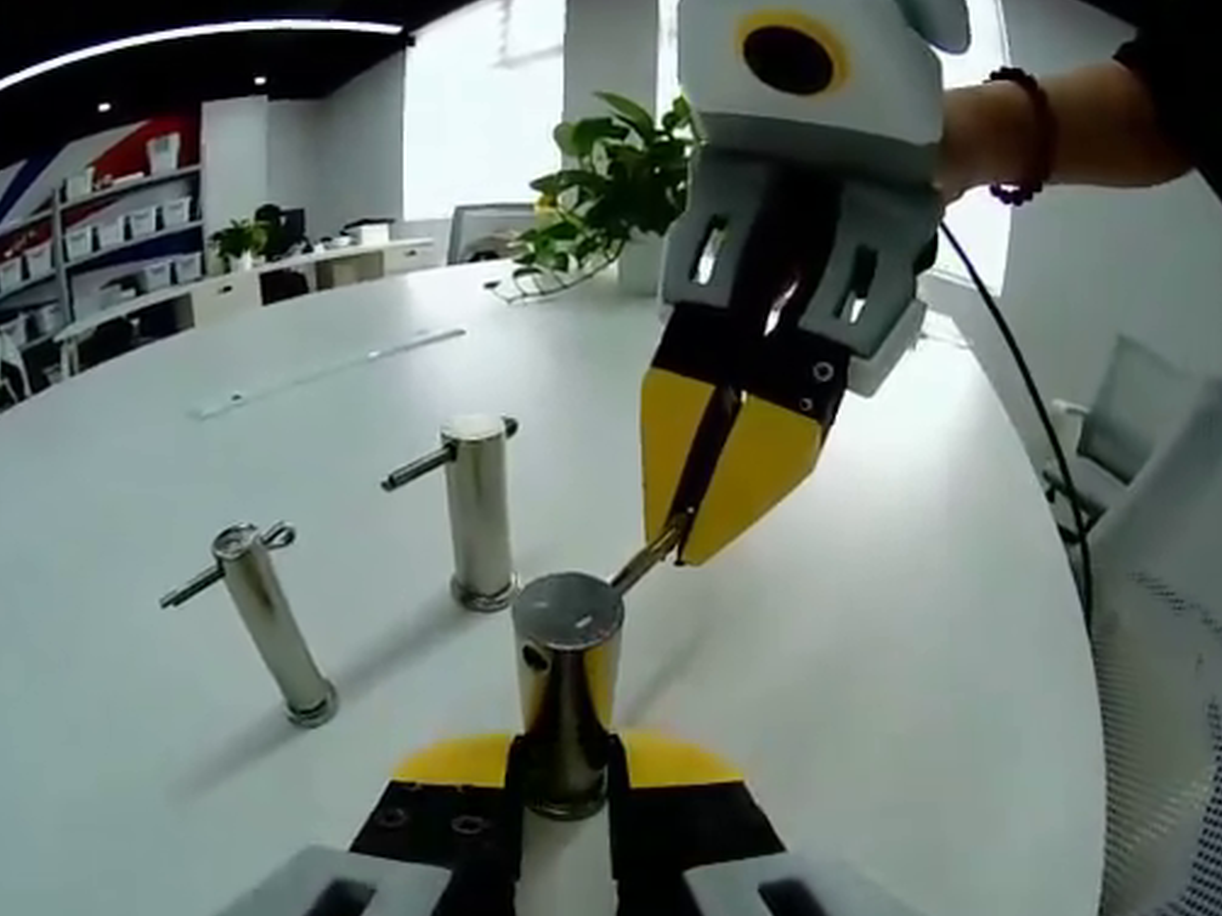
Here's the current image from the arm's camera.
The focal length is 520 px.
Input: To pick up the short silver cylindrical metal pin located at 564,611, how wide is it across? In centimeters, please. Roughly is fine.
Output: 2 centimeters
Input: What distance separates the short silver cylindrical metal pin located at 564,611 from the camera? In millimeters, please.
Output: 91 millimeters
